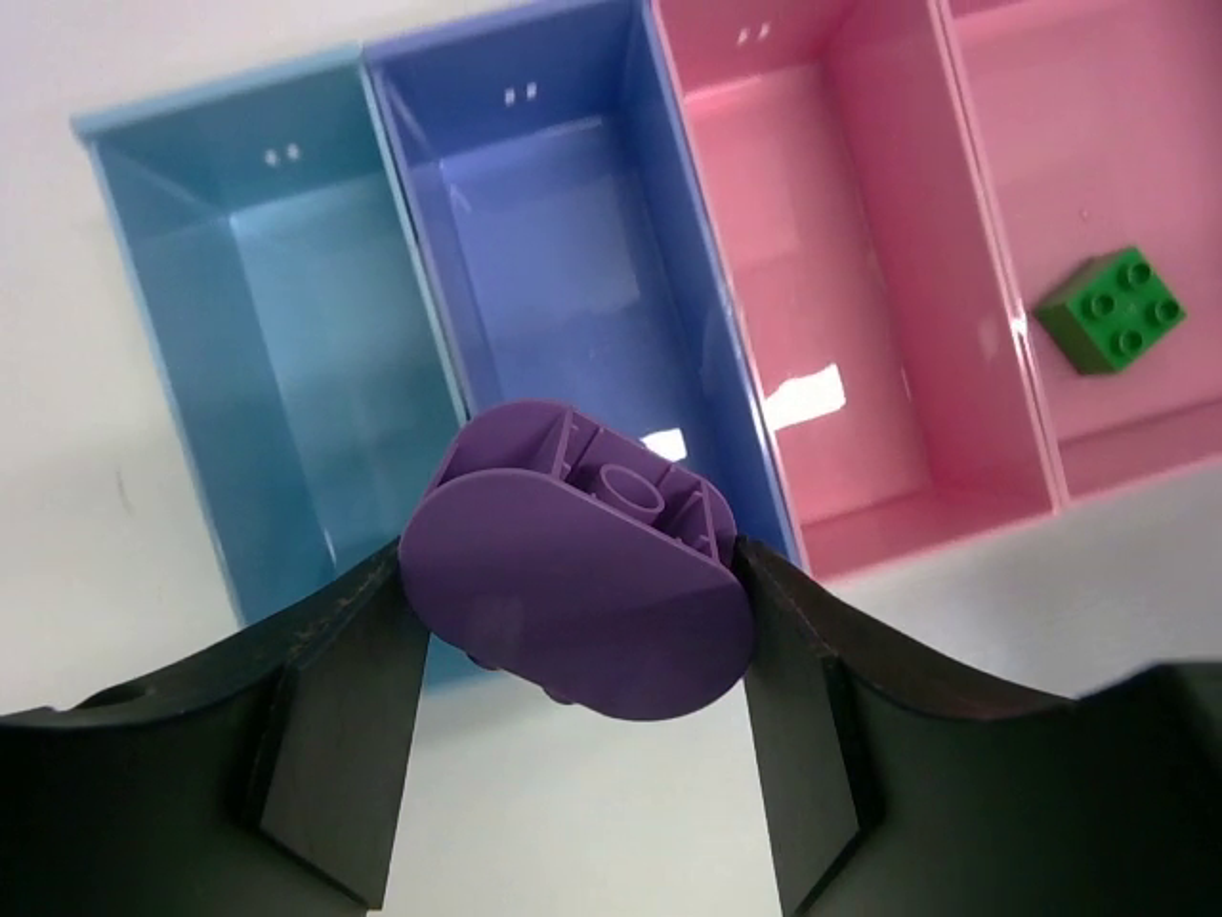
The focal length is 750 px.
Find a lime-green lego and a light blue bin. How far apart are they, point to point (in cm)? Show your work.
Lime-green lego: at (1114, 310), depth ≈ 24.9 cm
Light blue bin: at (252, 195), depth ≈ 24.6 cm
Difference in the image plane ≈ 29.0 cm
Depth difference = 24.9 - 24.6 = 0.3 cm
Total distance = √(difference in the image plane² + depth difference²) = √(29.0² + 0.3²) = 29.0 cm
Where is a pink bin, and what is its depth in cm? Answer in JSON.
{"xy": [913, 163], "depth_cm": 22.5}
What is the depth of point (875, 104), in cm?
23.6
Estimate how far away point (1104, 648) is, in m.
0.281
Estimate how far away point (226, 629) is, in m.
0.266
